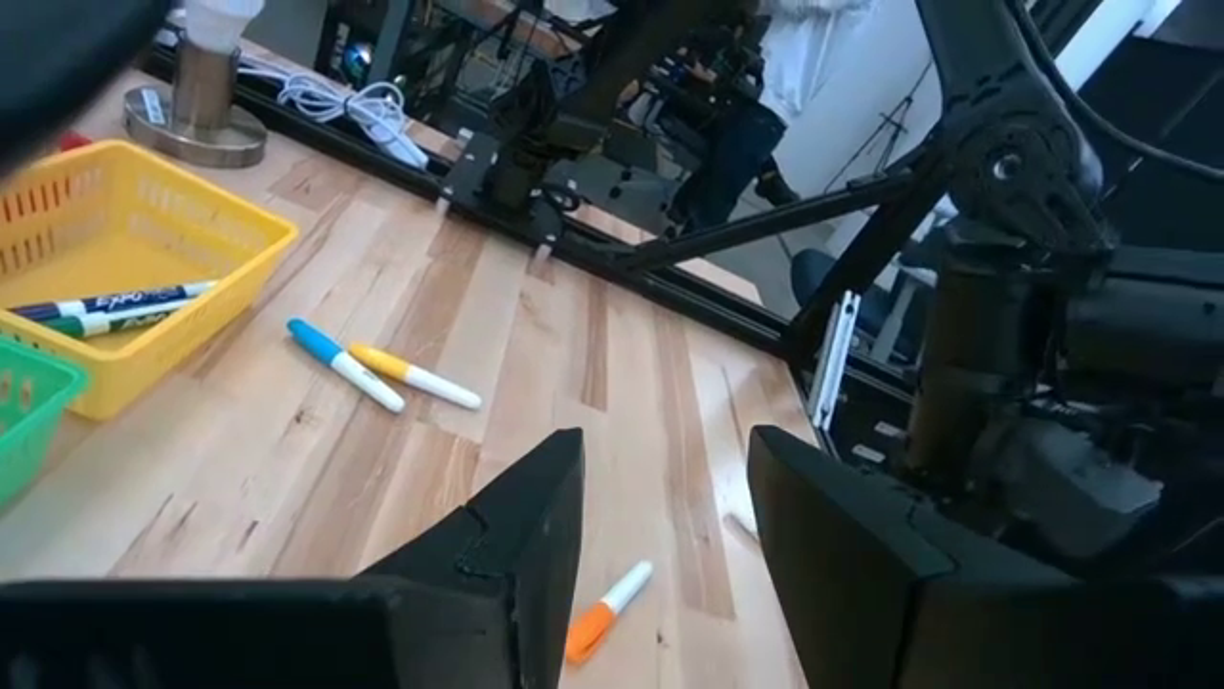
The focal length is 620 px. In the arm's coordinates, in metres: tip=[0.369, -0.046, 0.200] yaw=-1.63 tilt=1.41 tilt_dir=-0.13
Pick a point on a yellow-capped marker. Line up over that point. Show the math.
Yellow-capped marker: at (379, 362)
Going straight down, the gripper lands: below the image
Error right in the image ≈ -0.093 m
Error up in the image ≈ 0.245 m
Image right, in the arm's axes = (cos(yaw), sin(yaw)) = (cos(-1.63), sin(-1.63)) = (-0.059, -0.998)
Image up, in the arm's axes = (-sin(yaw), cos(yaw)) = (0.998, -0.059)
Move = error right × image right + error up × image up = -0.093 × (-0.059, -0.998) + 0.245 × (0.998, -0.059) = (0.250, 0.078) m
New position = tip + move = (0.369, -0.046) + (0.250, 0.078) = (0.619, 0.032) m
Length of the move = √(0.250² + 0.078²) = 0.262 m
Lined up before moving (within 0.02 m)? 0.262 ≥ 0.02, so no
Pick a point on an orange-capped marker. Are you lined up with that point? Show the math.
Orange-capped marker: at (588, 630)
Going straight down, the gripper lands: below the image
Error right in the image ≈ 0.064 m
Error up in the image ≈ 0.117 m
Image right, in the arm's axes = (cos(yaw), sin(yaw)) = (cos(-1.63), sin(-1.63)) = (-0.059, -0.998)
Image up, in the arm's axes = (-sin(yaw), cos(yaw)) = (0.998, -0.059)
Move = error right × image right + error up × image up = 0.064 × (-0.059, -0.998) + 0.117 × (0.998, -0.059) = (0.113, -0.071) m
New position = tip + move = (0.369, -0.046) + (0.113, -0.071) = (0.482, -0.117) m
Length of the move = √(0.113² + (-0.071)²) = 0.133 m
Lined up (within 0.02 m)? 0.133 ≥ 0.02, so no
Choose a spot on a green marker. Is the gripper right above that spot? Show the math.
Green marker: at (90, 324)
Going straight down, the gripper lands: below the image
Error right in the image ≈ -0.223 m
Error up in the image ≈ 0.188 m
Image right, in the arm's axes = (cos(yaw), sin(yaw)) = (cos(-1.63), sin(-1.63)) = (-0.059, -0.998)
Image up, in the arm's axes = (-sin(yaw), cos(yaw)) = (0.998, -0.059)
Move = error right × image right + error up × image up = -0.223 × (-0.059, -0.998) + 0.188 × (0.998, -0.059) = (0.201, 0.211) m
New position = tip + move = (0.369, -0.046) + (0.201, 0.211) = (0.570, 0.165) m
Length of the move = √(0.201² + 0.211²) = 0.291 m
Lined up (within 0.02 m)? 0.291 ≥ 0.02, so no
